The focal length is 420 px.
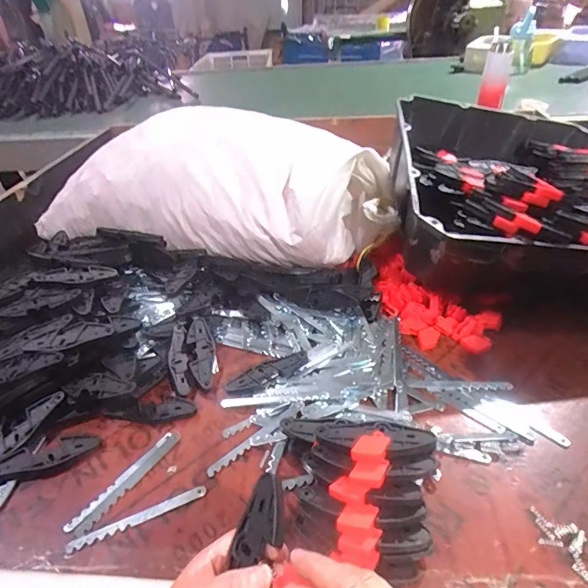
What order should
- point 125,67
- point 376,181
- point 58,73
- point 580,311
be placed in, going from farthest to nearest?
point 125,67 → point 58,73 → point 376,181 → point 580,311

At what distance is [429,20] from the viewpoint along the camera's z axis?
219.3 centimetres

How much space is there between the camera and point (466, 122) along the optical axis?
86.9 centimetres

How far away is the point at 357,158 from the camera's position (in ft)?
2.29

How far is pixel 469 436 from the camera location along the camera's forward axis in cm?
52.4

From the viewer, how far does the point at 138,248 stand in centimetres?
78.6

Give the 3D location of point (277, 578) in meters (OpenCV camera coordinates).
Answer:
(-0.011, 0.198, 0.293)

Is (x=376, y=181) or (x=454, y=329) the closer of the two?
(x=454, y=329)

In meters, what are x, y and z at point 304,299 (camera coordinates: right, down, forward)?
(0.018, 0.010, 0.714)

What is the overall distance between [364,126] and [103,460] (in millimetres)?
977

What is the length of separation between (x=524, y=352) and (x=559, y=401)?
0.300 feet

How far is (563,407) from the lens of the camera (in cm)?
55.1

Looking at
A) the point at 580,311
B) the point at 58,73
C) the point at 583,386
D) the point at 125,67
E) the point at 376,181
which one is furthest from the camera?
the point at 125,67

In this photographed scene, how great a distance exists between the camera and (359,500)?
1.381ft

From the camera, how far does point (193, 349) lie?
2.128 feet

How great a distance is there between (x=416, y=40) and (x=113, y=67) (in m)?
1.56

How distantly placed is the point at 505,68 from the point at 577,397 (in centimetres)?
88.8

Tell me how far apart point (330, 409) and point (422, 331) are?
21.1 centimetres

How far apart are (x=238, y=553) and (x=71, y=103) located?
6.254 feet

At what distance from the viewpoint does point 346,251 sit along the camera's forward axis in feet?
2.55

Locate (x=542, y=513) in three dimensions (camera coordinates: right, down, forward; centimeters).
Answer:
(26.2, 23.1, 44.5)

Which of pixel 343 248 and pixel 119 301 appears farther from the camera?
pixel 343 248

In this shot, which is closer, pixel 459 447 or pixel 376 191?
pixel 459 447
